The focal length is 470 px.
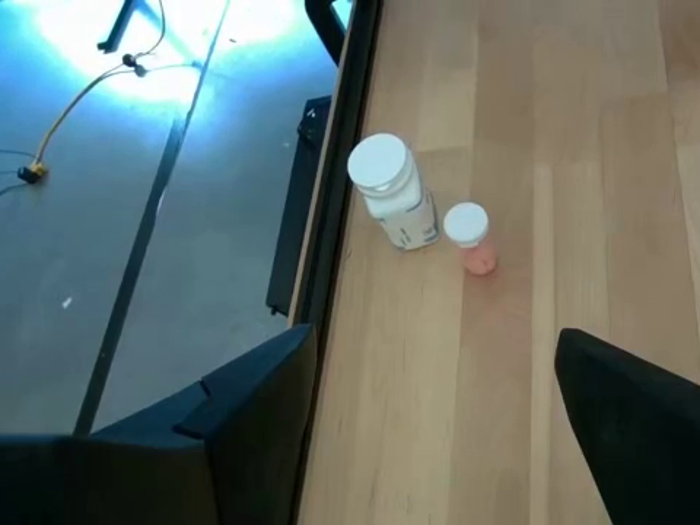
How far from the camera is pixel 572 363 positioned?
0.093m

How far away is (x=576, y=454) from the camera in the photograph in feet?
0.847

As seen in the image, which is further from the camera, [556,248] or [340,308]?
[340,308]

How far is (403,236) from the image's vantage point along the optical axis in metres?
0.332

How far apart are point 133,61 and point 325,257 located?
2.405m

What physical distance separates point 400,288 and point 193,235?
1500 millimetres

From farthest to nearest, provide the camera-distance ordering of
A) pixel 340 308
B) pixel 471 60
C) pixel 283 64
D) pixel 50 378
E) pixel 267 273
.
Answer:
pixel 283 64 > pixel 50 378 > pixel 267 273 > pixel 471 60 > pixel 340 308

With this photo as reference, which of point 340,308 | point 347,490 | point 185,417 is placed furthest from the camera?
point 340,308

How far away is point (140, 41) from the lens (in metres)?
2.412

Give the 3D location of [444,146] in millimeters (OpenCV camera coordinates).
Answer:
(77, -94, 380)

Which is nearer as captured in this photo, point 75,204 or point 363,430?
point 363,430

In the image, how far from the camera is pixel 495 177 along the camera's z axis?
34.9 cm

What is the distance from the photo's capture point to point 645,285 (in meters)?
0.277

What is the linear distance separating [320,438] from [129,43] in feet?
8.754

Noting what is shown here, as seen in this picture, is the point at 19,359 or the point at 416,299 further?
the point at 19,359

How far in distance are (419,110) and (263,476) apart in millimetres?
373

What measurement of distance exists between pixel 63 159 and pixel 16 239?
0.407 metres

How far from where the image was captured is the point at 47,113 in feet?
8.146

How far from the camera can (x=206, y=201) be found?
5.789ft

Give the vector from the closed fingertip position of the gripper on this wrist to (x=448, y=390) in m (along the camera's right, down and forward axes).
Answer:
(0.044, 0.063, 0.195)

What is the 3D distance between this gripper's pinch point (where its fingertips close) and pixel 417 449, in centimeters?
21.4

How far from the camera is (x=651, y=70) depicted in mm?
330

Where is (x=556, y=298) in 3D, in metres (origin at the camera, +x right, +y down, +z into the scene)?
(0.135, 0.023, 0.296)

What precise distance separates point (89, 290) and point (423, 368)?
181.8 centimetres

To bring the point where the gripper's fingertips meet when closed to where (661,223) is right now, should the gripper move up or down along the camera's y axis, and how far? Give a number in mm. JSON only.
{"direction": "up", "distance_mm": 45}

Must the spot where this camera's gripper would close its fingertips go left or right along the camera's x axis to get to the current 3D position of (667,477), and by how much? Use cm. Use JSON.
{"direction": "right", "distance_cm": 2.6}

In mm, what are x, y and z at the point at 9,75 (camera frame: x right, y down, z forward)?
(-1886, -1043, 2808)
